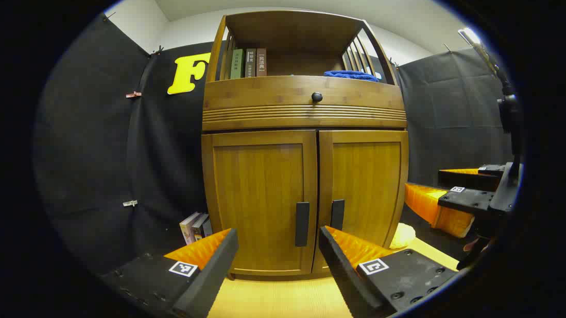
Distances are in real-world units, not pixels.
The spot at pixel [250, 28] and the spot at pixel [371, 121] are 67 cm apart.
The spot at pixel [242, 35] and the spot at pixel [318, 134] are 66 cm apart.
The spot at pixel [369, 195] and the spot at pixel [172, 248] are 122 cm apart.
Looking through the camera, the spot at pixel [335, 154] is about 38 cm away.
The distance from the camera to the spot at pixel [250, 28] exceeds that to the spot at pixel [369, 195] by 10 cm.
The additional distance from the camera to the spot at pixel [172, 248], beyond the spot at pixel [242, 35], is 25 cm.
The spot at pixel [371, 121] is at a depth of 37 cm.
